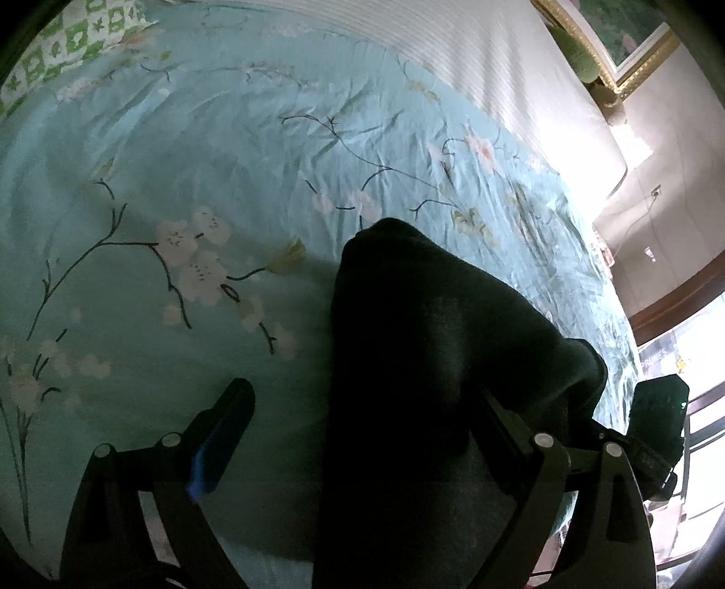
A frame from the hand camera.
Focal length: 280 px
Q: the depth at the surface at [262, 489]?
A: 9.5 cm
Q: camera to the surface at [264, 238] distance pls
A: 14.5 cm
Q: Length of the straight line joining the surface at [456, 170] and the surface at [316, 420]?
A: 32.5 cm
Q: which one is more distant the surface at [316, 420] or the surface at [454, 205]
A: The surface at [454, 205]
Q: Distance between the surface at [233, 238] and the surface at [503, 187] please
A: 42.7 cm
